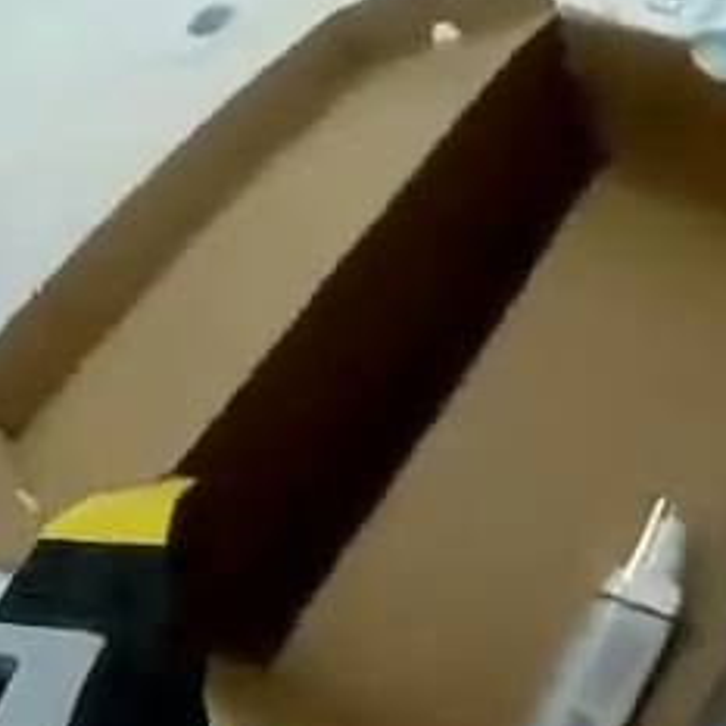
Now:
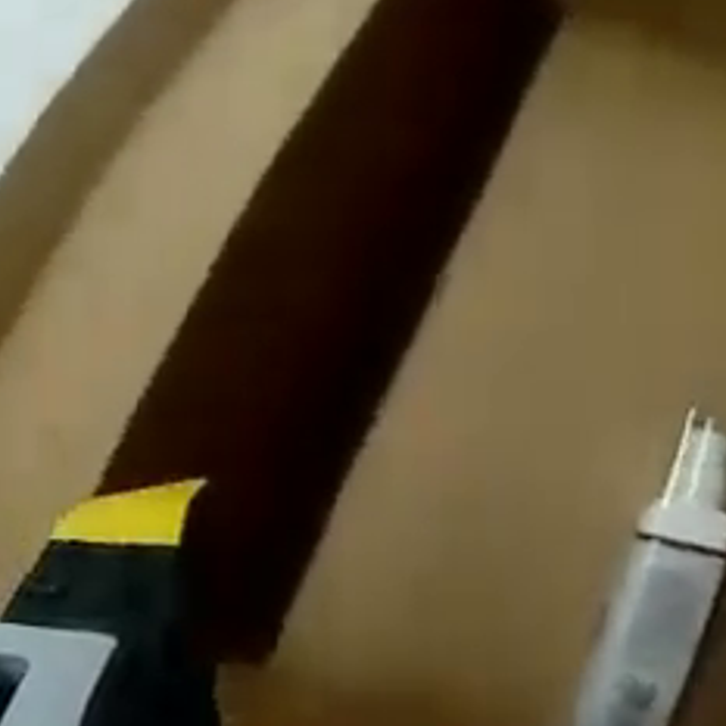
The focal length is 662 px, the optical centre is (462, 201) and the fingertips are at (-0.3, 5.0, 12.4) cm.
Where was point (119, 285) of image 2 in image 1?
[199, 336]
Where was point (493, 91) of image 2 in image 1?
[536, 217]
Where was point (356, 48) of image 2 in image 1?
[420, 176]
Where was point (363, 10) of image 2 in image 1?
[428, 144]
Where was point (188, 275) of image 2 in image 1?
[266, 335]
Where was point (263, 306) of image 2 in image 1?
[320, 369]
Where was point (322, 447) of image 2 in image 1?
[349, 492]
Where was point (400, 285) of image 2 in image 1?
[433, 371]
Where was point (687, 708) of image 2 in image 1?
out of view
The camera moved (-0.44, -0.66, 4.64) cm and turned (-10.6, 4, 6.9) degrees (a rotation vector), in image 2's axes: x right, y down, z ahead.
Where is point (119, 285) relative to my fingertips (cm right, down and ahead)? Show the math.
In image 1: (199, 336)
Lens distortion: too large to triangulate
Depth ≈ 17.5 cm
Right of the camera ≈ -10.1 cm
Down from the camera ≈ 2.5 cm
From the fingertips = (right, down, depth) − fingertips = (-10.1, 2.5, 17.5) − (-0.3, 5.0, 12.4) = (-9.8, -2.5, 5.1) cm
Between the fingers? no
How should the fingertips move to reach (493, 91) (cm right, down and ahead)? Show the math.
In image 1: (536, 217)
Lens distortion: too large to triangulate
Depth ≈ 25.9 cm
Right of the camera = (x − centre x) × depth / focal length = (493 − 462) × 25.9 / 662 = 1.2 cm
Down from the camera = (y − centre y) × depth / focal length = (91 − 201) × 25.9 / 662 = -4.3 cm
From the fingertips = (right, down, depth) − fingertips = (1.2, -4.3, 25.9) − (-0.3, 5.0, 12.4) = (1.5, -9.3, 13.5) cm
Between the fingers? no
